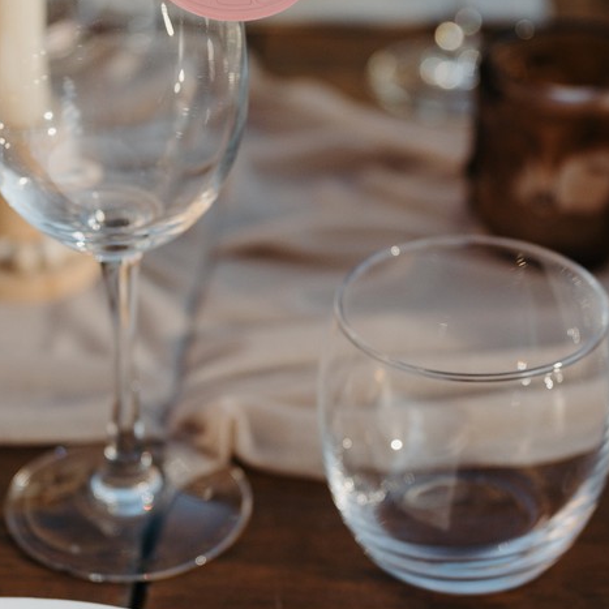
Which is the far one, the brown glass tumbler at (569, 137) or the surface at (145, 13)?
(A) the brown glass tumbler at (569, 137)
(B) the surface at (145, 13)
(A) the brown glass tumbler at (569, 137)
